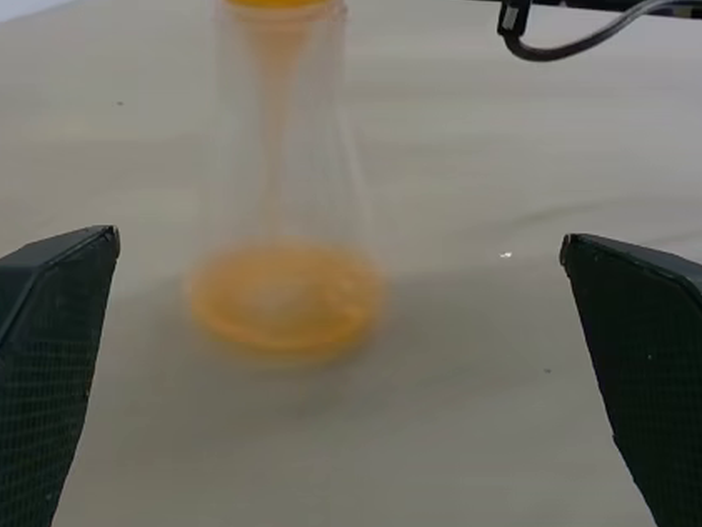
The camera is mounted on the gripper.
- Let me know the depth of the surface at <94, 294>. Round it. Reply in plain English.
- Somewhere near 0.09 meters.
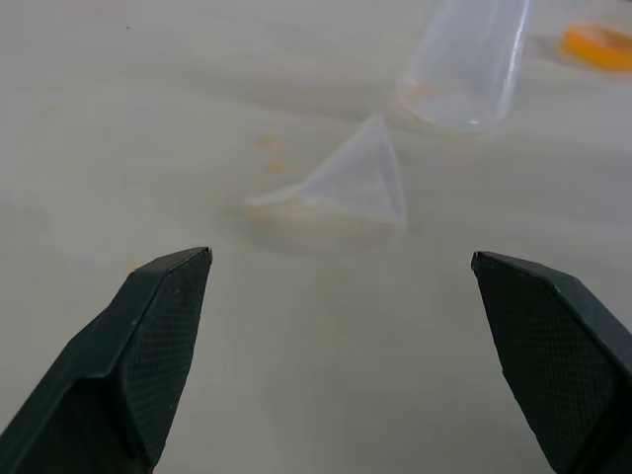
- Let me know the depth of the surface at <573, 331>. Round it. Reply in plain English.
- Somewhere near 0.06 meters.
